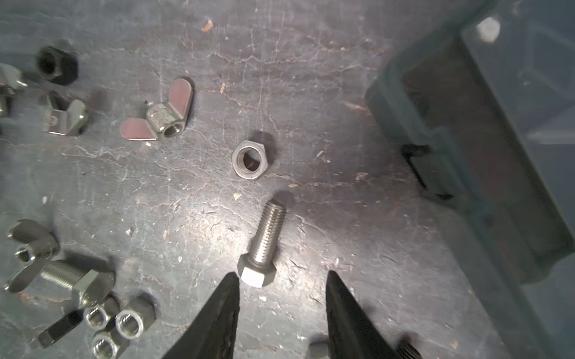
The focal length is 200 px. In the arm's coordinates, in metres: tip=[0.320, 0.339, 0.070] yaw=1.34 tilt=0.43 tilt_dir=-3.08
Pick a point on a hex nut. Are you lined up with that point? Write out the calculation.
Hex nut: at (249, 159)
Spot straight below the gripper: (289, 241)
Gap right in the picture ≈ -0.029 m
Gap up in the picture ≈ 0.057 m
Picture right, in the arm's axes = (cos(yaw), sin(yaw)) = (cos(1.34), sin(1.34)) = (0.229, 0.973)
Picture up, in the arm's axes = (-sin(yaw), cos(yaw)) = (-0.973, 0.229)
Move = gap right × picture right + gap up × picture up = -0.029 × (0.229, 0.973) + 0.057 × (-0.973, 0.229) = (-0.062, -0.015) m
Goal = tip + move = (0.320, 0.339) + (-0.062, -0.015) = (0.258, 0.324) m
Distance to move = √((-0.062)² + (-0.015)²) = 0.064 m
Lined up (within 0.02 m)? 0.064 ≥ 0.02, so no
